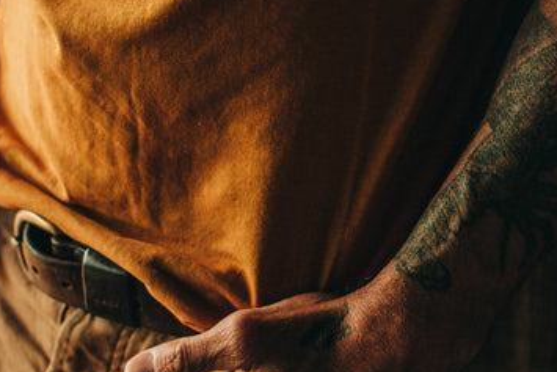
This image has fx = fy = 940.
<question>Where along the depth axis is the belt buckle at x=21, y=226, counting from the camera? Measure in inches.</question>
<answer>roughly 29.1 in</answer>
